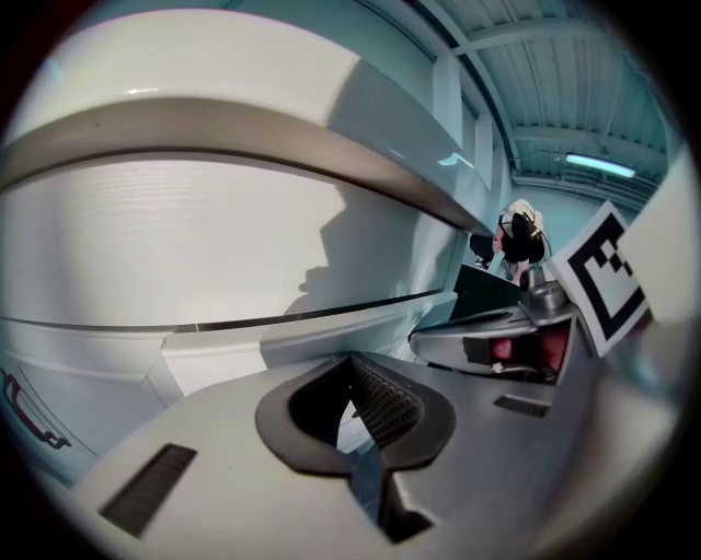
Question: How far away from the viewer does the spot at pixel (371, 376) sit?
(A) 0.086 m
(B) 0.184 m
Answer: (A) 0.086 m

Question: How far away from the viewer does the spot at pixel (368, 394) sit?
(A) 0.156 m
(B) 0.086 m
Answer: (B) 0.086 m

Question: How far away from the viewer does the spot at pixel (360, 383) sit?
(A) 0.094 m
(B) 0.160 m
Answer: (A) 0.094 m

